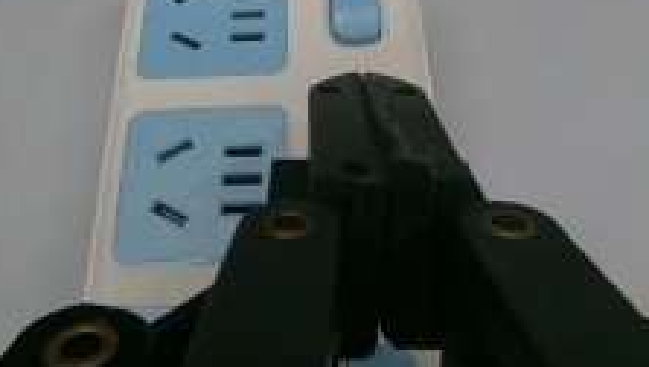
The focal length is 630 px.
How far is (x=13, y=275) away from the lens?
0.152 m

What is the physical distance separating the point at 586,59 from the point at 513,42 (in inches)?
0.80

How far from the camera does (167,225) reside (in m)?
0.125

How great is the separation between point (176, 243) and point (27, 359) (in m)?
0.065

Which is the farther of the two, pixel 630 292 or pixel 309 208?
pixel 630 292

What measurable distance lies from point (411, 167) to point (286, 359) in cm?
3.2

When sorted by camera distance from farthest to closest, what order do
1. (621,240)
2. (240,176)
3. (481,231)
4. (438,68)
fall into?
1. (438,68)
2. (621,240)
3. (240,176)
4. (481,231)

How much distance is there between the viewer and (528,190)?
0.158m

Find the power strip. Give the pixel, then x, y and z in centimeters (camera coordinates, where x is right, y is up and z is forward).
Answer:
(257, 97), at (-1.5, 1.9, 13.7)

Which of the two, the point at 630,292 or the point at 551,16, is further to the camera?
the point at 551,16

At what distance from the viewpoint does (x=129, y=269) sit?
12.2 cm

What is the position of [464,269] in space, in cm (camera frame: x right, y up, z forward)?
(1.6, -1.0, 7.4)

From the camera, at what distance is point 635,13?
0.587 ft

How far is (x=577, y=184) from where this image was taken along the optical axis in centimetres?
15.8

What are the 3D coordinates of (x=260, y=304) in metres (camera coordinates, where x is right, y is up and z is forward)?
(-0.006, -0.012, 0.062)

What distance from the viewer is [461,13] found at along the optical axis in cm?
18.0

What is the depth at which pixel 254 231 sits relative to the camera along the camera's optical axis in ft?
0.237

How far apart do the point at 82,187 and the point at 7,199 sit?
0.063ft
